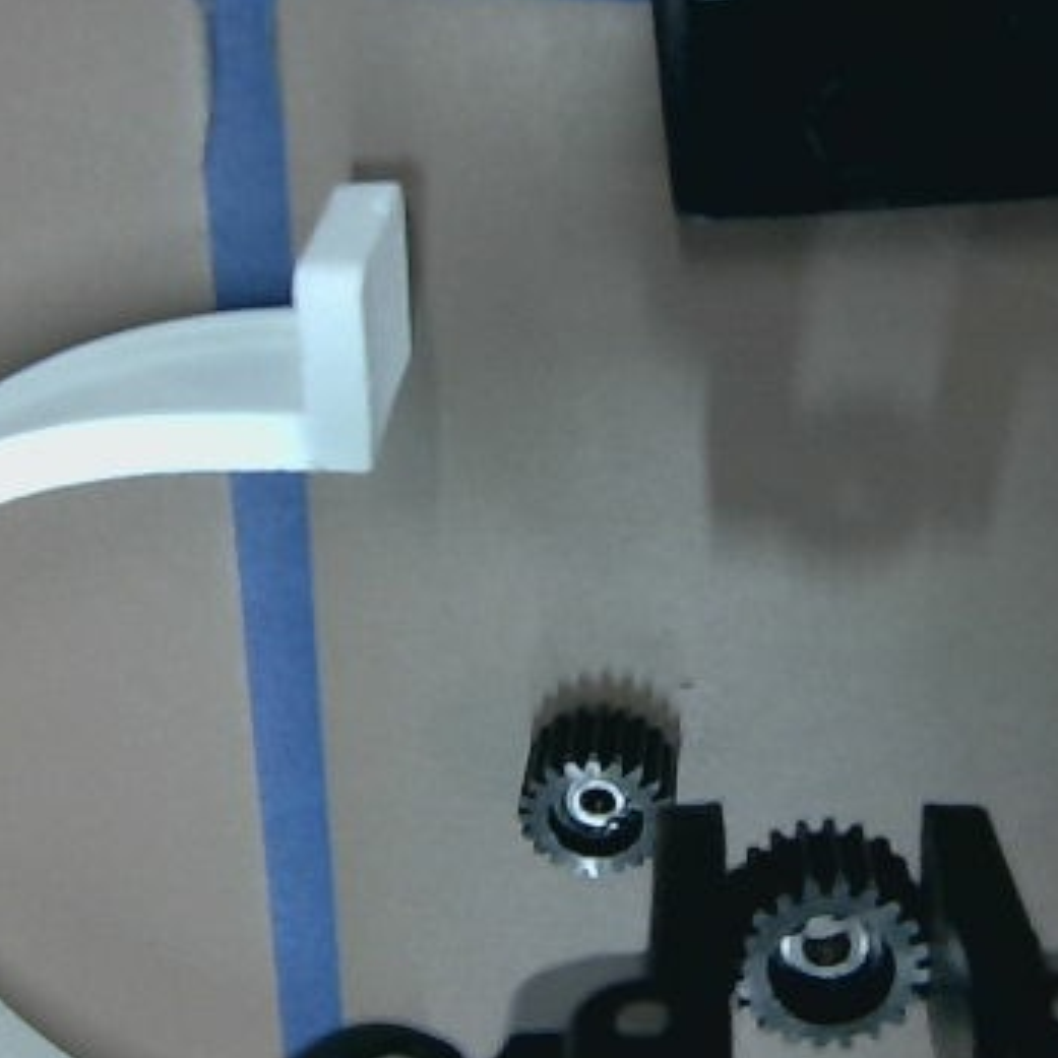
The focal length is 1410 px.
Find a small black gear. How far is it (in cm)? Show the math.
Pixel: (836, 946)
Opposite edges: (833, 824), (833, 1041)
Apparent size = 1041 − 824 = 217 px
True size ≈ 2.2 cm
Distance from the camera = focal length × true size / apparent size = 1410 × 2.2 / 217 = 14.3 cm
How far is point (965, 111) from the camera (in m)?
0.153
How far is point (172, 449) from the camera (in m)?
0.155
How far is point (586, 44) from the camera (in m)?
0.162
